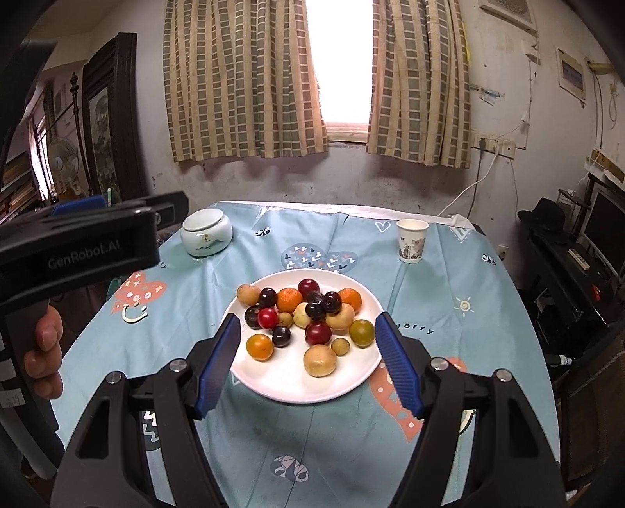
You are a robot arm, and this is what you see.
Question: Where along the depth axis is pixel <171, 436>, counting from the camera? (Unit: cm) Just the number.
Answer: 4.4

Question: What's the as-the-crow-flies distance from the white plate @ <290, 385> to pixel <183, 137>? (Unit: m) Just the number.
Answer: 1.348

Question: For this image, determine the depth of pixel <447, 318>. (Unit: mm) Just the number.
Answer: 360

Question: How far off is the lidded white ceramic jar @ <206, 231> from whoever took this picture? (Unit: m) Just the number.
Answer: 0.523

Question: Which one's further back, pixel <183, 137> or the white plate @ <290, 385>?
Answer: pixel <183, 137>

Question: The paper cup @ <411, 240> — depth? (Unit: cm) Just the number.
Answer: 46.9

